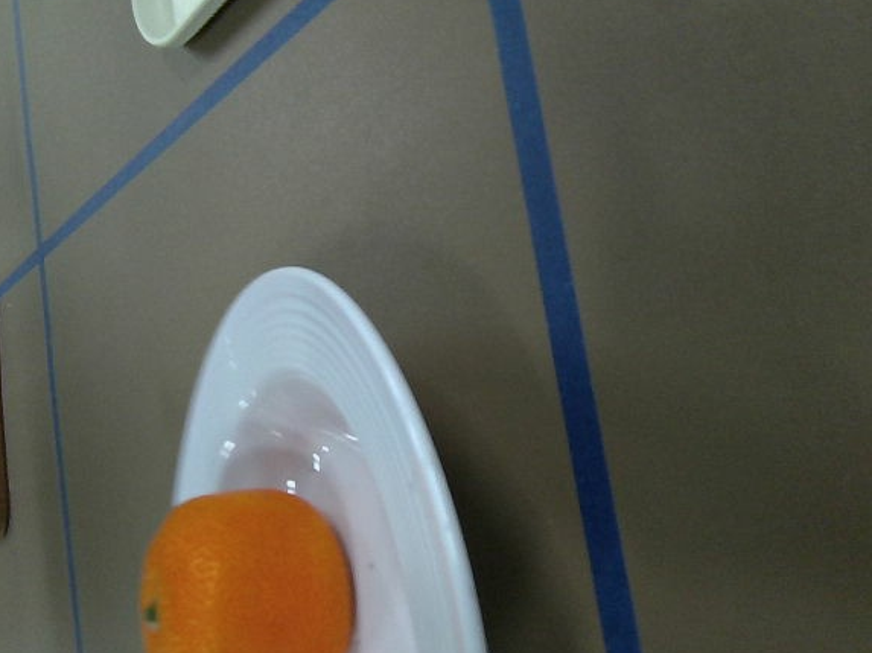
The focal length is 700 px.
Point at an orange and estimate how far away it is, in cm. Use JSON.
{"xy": [248, 597], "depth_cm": 18.5}
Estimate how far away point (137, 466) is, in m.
0.39
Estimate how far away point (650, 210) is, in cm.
16.7
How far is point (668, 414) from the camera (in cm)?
16.5
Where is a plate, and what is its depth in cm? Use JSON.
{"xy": [305, 410], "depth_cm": 21.2}
